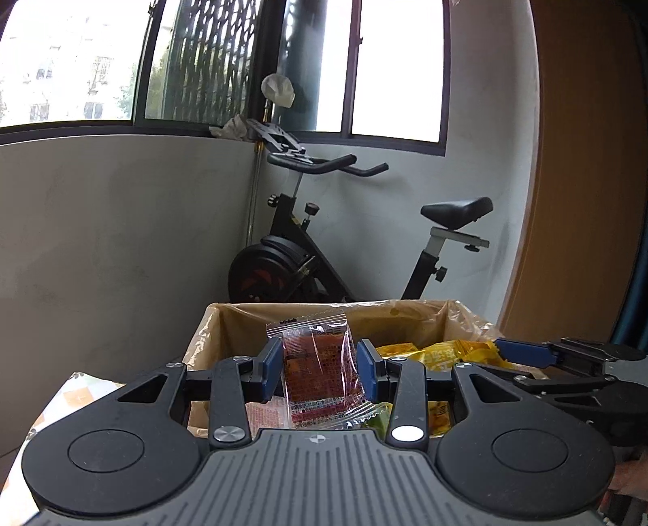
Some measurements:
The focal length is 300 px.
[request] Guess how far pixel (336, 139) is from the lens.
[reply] 1.385 metres
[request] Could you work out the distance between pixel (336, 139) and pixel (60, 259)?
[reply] 1.296 metres
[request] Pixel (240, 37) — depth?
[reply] 1.350 metres
